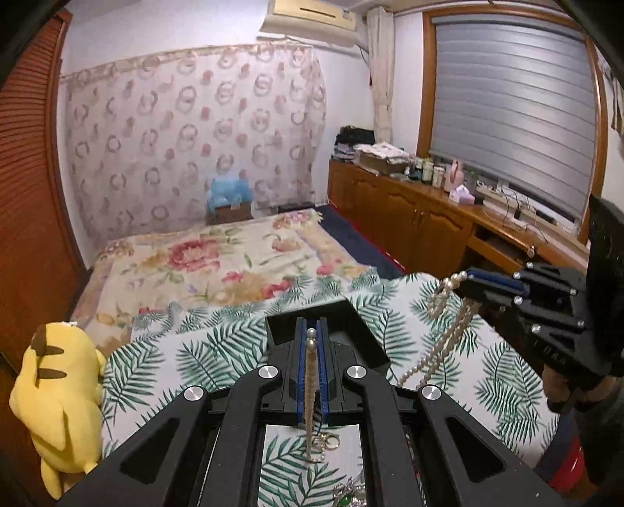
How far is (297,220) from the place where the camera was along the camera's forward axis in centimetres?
142.6

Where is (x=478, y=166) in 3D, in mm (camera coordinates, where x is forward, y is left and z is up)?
(1341, -1231, 731)

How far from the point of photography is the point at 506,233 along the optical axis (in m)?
0.943

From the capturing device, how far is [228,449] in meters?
0.046

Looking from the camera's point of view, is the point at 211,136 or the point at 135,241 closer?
the point at 135,241

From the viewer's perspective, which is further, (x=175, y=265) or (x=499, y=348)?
(x=175, y=265)

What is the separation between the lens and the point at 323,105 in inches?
72.97

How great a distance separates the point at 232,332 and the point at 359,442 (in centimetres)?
24.7

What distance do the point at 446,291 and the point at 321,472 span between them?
23.2 cm

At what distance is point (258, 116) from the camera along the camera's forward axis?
5.575ft

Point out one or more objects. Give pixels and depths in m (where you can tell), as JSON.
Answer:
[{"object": "yellow plush toy", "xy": [59, 402]}, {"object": "thin pearl necklace", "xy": [310, 394]}, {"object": "open black box", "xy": [367, 339], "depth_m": 0.315}, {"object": "floral bed", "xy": [218, 265], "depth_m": 1.006}]

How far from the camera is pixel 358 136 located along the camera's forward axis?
76.35 inches

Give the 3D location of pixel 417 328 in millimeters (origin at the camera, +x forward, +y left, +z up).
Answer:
(384, -186, -112)

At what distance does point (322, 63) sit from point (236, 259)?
6.444ft

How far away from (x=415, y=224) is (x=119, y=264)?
176.3 centimetres

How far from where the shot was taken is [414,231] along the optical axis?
151.8cm

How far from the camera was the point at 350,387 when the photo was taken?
7.5 centimetres

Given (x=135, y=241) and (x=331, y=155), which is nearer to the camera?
(x=135, y=241)
